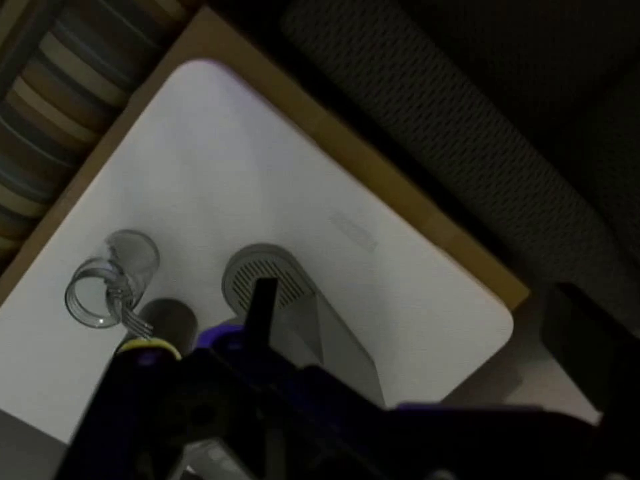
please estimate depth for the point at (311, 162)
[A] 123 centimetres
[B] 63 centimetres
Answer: B
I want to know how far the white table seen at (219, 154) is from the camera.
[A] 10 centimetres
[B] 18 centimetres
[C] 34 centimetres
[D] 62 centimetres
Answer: D
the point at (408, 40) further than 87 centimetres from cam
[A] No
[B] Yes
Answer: A
